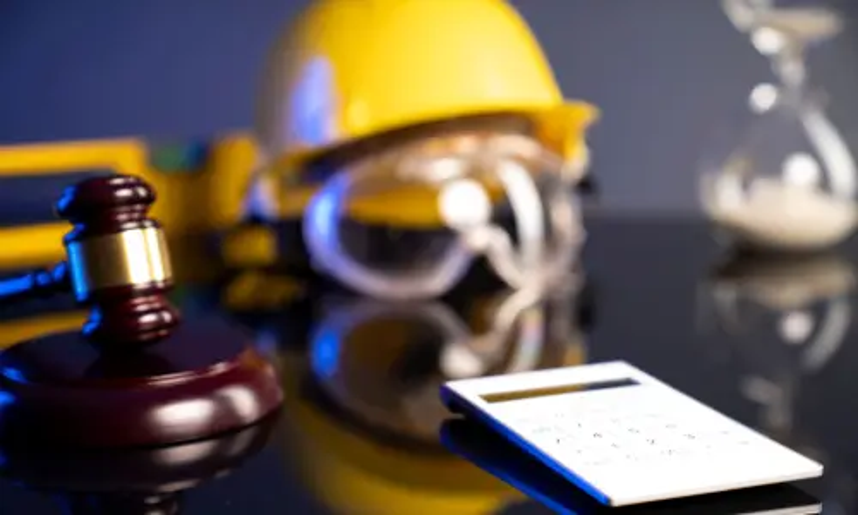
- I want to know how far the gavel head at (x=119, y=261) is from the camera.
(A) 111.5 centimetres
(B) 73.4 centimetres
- (B) 73.4 centimetres
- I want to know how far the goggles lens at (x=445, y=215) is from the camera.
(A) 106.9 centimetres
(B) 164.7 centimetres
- (A) 106.9 centimetres
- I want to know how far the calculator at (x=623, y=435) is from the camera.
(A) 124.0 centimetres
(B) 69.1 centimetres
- (B) 69.1 centimetres
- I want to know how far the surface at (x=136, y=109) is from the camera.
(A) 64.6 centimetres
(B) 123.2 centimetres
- (B) 123.2 centimetres
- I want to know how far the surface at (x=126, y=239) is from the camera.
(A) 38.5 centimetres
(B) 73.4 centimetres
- (B) 73.4 centimetres
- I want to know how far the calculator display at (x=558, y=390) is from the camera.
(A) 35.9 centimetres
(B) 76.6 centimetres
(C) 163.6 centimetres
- (B) 76.6 centimetres
